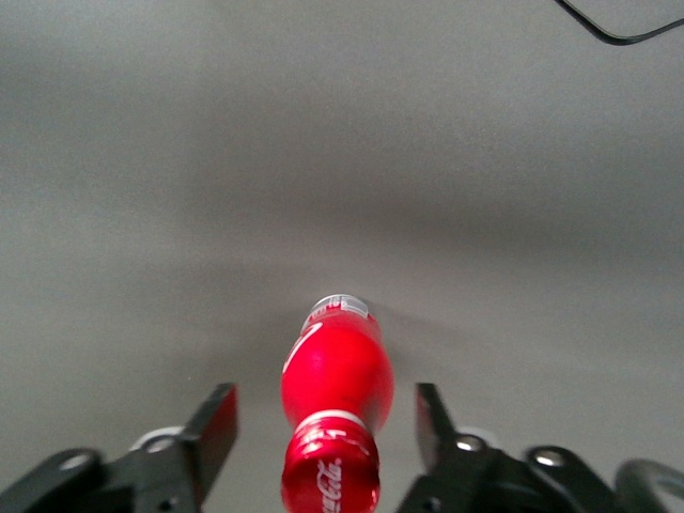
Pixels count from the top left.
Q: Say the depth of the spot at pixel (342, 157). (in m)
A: 0.283 metres
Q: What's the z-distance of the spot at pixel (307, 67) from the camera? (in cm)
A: 27.9 centimetres
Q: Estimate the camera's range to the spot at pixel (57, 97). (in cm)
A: 27.6 centimetres
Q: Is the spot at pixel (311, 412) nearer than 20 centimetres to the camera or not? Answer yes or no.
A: yes
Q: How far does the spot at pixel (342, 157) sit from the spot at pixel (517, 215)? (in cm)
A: 12.9 centimetres
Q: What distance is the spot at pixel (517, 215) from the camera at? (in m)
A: 0.288 metres
